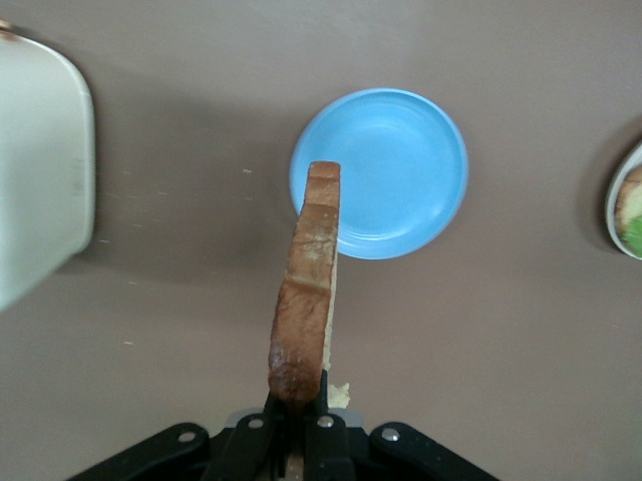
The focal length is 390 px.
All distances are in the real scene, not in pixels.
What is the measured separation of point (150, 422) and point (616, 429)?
0.81 metres

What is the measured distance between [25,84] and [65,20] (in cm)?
10.8

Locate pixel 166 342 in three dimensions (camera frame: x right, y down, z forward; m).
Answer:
(-0.223, 0.138, 0.546)

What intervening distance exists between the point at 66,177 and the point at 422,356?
0.51m

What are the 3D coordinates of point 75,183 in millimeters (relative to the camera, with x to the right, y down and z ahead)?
(-253, -62, 392)

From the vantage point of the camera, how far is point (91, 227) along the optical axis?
453 mm

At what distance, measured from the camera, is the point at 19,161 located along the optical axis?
0.30 metres

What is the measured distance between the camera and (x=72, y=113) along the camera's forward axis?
365 millimetres

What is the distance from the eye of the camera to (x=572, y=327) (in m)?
0.59

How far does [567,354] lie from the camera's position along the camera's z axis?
61.2 centimetres

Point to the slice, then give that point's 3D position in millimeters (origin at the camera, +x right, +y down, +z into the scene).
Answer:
[306, 291], at (-6, 15, 129)

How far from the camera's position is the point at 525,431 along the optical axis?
2.249 ft

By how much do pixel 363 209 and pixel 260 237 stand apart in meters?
0.13

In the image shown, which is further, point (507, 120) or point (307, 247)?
point (507, 120)

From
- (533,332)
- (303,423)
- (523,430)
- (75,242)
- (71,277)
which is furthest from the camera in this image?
(523,430)

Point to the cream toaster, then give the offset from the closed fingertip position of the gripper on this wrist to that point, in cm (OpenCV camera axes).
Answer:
(40, 170), offset (-23.3, -12.6, 16.6)

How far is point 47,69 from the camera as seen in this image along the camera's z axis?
343 millimetres

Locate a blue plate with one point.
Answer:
[392,170]

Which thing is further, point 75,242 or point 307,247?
point 75,242

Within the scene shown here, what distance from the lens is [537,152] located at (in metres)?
0.47
